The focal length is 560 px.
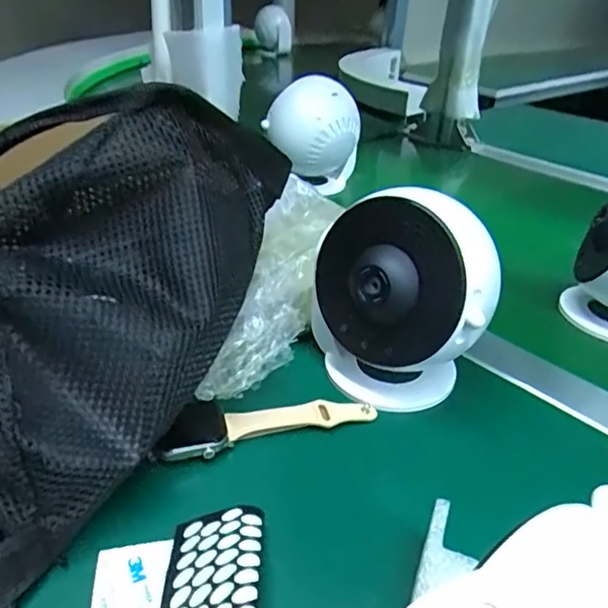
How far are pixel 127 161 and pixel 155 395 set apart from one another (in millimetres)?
123

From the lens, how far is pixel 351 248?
1.092 ft

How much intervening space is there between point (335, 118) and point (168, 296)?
401 mm

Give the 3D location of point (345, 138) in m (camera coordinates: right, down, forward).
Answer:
(0.047, -0.189, 0.637)

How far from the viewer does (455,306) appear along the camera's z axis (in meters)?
0.296

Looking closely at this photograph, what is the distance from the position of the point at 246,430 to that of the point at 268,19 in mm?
1602

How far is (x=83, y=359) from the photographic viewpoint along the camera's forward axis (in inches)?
9.87

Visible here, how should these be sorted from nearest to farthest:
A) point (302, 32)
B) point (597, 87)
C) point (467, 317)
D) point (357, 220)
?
1. point (467, 317)
2. point (357, 220)
3. point (597, 87)
4. point (302, 32)

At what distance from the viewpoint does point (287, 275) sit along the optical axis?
364mm

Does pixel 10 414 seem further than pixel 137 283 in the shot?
No

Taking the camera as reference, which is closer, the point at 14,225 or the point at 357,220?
the point at 14,225

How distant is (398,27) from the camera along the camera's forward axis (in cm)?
160.8

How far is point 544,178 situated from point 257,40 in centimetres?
123.1

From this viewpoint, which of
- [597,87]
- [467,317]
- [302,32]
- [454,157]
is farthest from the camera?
[302,32]

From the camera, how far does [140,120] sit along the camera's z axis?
0.302 metres

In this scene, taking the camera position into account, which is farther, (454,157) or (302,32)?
(302,32)

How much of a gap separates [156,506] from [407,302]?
172 mm

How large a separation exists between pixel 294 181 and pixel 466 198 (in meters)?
0.543

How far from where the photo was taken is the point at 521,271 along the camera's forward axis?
950mm

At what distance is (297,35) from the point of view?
83.65 inches

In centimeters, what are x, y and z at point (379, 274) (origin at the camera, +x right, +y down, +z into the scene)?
(4.3, -1.7, 31.5)

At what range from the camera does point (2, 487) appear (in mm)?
234

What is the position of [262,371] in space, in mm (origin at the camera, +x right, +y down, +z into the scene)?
(-23, 38, 319)
